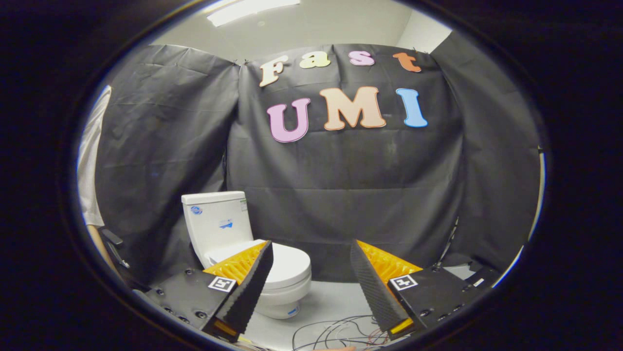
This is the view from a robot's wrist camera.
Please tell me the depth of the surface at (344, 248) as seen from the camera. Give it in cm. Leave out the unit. 87.4
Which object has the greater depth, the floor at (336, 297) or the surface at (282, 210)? surface at (282, 210)
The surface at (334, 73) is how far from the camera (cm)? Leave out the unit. 79.5
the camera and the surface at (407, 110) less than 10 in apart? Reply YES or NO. NO
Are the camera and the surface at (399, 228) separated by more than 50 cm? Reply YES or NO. YES
